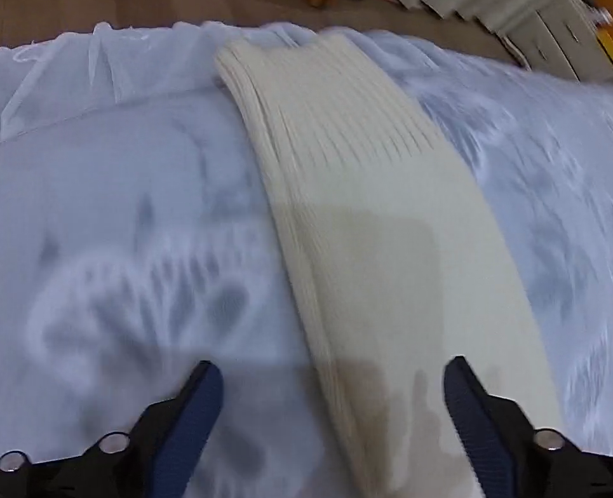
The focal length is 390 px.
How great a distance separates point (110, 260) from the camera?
0.348 ft

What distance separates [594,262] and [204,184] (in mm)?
307

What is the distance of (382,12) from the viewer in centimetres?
92.3

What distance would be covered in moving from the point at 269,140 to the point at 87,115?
0.226 feet

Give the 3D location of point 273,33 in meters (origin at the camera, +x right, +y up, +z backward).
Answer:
(-0.020, 0.122, -0.198)

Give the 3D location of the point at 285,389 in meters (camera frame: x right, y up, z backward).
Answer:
(-0.007, -0.045, -0.119)

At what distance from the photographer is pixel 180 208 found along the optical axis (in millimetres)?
121

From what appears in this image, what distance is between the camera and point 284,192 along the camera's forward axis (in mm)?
138

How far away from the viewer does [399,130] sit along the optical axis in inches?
6.81

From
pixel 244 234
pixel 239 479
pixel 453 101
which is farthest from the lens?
pixel 453 101

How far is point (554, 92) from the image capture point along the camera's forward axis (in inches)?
13.54

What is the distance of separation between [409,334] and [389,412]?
3.2 cm

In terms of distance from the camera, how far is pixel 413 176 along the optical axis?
17.0 cm

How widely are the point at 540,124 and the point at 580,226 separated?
9.2cm

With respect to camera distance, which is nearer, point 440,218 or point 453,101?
point 440,218

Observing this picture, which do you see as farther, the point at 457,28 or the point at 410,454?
the point at 457,28

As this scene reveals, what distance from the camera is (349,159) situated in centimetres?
15.6

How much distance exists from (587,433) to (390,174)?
23.6 centimetres

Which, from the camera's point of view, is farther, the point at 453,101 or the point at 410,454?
the point at 453,101

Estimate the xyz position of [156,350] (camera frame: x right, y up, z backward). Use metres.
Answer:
(-0.044, -0.029, -0.105)

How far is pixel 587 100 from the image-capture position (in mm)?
415

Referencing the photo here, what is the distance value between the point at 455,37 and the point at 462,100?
111.0cm

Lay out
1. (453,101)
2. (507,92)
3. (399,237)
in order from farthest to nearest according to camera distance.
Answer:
(507,92) > (453,101) > (399,237)
